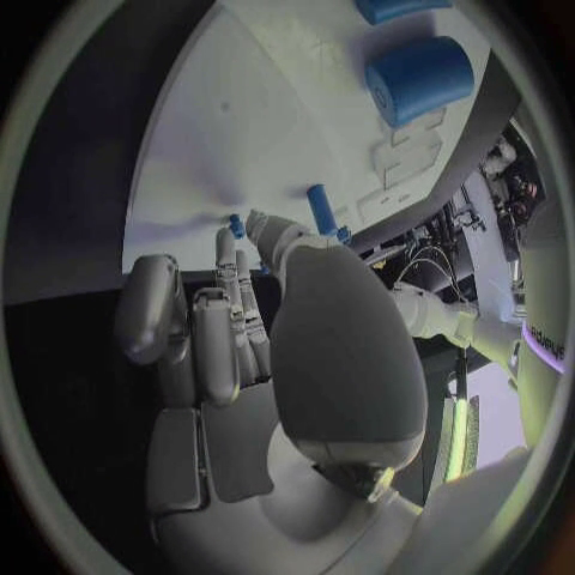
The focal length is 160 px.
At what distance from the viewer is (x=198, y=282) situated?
291 mm

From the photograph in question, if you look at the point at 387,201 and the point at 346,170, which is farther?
the point at 387,201

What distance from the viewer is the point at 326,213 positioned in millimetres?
124

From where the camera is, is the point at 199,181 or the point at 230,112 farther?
the point at 199,181

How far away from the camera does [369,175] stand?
14.8 centimetres

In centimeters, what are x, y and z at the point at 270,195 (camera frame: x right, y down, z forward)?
(-1.2, -6.1, 12.9)

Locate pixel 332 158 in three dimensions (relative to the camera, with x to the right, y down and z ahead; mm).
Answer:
(40, -84, 113)

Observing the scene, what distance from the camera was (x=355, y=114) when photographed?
0.256ft

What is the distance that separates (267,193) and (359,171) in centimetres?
9.8

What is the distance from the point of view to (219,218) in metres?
0.128

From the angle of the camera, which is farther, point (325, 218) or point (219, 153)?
point (325, 218)

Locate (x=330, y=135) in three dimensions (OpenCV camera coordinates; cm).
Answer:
(3.2, -8.4, 9.2)

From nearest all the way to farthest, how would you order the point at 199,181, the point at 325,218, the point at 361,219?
the point at 199,181
the point at 325,218
the point at 361,219

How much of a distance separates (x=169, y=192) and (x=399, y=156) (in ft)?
0.596

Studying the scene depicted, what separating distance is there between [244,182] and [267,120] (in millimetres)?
42

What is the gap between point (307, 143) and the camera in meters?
0.093

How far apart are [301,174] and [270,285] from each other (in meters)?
0.399

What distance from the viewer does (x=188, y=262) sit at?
0.634ft

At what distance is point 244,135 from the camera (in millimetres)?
74

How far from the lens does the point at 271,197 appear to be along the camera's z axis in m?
0.131

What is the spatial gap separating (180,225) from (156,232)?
2.2 centimetres

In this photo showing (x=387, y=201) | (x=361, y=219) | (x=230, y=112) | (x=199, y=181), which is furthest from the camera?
(x=361, y=219)

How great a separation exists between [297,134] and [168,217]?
4.09 inches
